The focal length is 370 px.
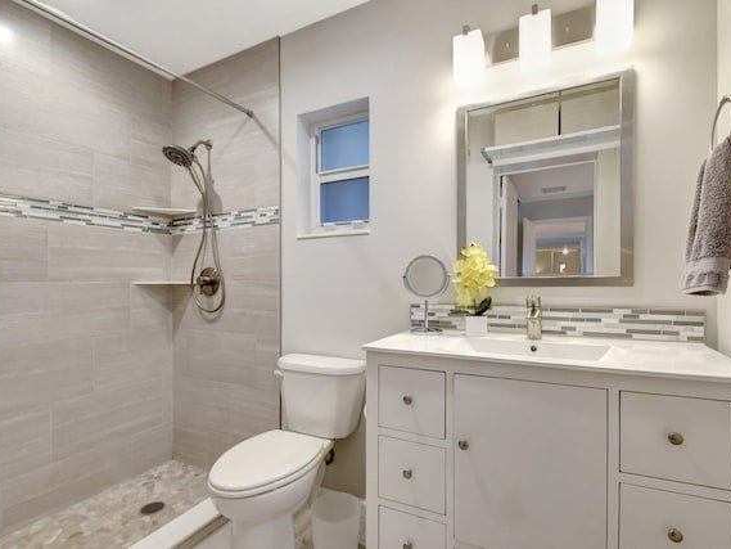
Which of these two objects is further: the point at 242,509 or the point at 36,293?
the point at 36,293

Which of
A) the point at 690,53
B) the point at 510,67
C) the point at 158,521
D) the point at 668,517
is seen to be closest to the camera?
the point at 668,517

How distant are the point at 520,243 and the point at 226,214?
5.49ft

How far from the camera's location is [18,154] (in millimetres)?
1831

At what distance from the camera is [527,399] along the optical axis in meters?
1.04

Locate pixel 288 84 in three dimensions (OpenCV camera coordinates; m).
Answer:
(-0.42, -1.05, 2.07)

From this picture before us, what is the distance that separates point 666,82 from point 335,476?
2.17 meters

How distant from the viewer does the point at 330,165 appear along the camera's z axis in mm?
2141

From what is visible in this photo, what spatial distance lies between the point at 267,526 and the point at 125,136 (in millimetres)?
2241

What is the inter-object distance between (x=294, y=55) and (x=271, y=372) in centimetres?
174

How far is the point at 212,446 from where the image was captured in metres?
2.30

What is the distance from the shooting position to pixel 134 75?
91.8 inches

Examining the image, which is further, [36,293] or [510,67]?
[36,293]

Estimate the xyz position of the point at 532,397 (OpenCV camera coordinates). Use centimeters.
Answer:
(47, 35, 103)

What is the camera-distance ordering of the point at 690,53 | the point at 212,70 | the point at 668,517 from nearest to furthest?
the point at 668,517
the point at 690,53
the point at 212,70

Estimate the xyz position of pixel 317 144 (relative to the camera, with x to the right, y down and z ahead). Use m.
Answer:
(-0.27, -0.75, 2.15)

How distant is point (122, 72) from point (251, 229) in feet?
4.04

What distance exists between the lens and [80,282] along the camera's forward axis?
2051mm

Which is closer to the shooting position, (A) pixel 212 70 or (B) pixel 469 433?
(B) pixel 469 433

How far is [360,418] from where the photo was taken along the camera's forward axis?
1806 millimetres

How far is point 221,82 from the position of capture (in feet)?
7.59

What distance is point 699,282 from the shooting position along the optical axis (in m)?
0.98

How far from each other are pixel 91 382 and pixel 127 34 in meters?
1.91
